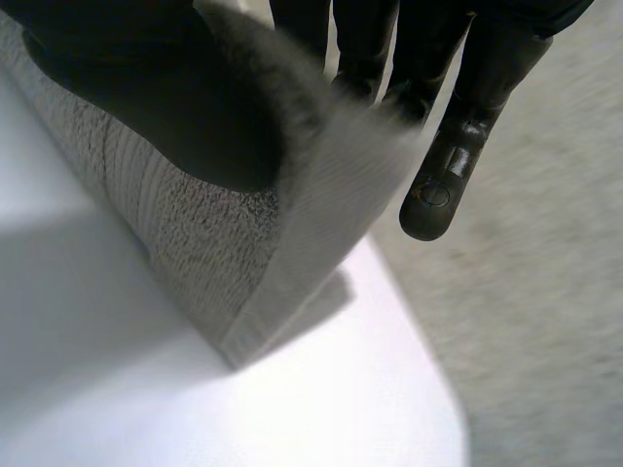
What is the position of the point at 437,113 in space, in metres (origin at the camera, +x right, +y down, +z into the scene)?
(0.186, -0.169, 0.550)

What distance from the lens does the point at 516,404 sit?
568mm

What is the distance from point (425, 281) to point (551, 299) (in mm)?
170

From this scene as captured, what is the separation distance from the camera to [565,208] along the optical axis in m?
0.509

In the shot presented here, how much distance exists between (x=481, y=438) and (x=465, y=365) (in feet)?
0.397

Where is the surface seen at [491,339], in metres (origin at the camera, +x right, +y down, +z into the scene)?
(0.273, 0.162, 0.569)

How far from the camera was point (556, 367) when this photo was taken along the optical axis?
1.773ft

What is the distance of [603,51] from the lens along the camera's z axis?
0.470 metres

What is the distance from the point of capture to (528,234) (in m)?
0.530

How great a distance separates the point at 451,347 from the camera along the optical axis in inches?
23.37

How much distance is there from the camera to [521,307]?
54.7 centimetres

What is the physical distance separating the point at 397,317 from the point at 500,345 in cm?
15.8

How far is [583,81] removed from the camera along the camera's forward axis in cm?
48.2

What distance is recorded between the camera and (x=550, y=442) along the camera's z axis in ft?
1.829

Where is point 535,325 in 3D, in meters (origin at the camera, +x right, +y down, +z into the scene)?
(0.325, 0.136, 0.543)

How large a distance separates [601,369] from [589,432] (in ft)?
0.316

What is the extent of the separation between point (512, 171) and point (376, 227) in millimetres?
208

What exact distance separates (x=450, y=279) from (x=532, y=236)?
0.128m
